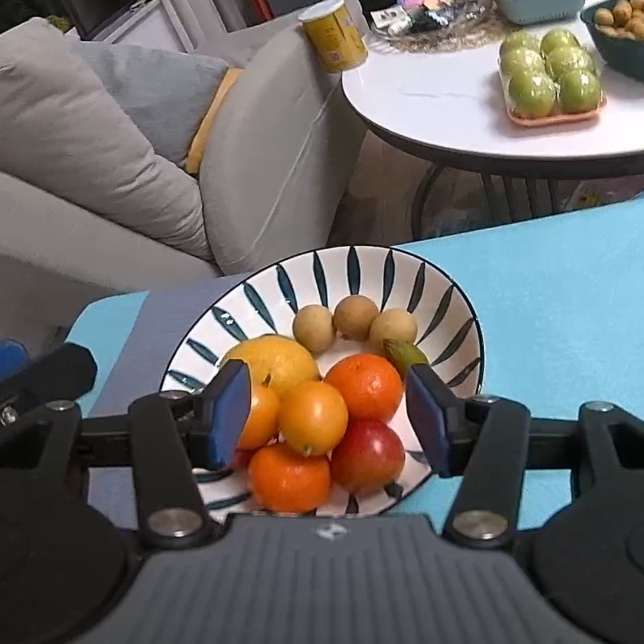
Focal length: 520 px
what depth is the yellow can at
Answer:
Roughly 84.0 cm.
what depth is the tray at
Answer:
Roughly 54.8 cm.
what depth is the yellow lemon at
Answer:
Roughly 25.3 cm.
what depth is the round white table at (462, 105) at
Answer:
Roughly 66.6 cm.
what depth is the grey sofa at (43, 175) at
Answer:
Roughly 47.4 cm.
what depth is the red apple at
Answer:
Roughly 20.9 cm.
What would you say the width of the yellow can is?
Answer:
Roughly 8.6 cm.
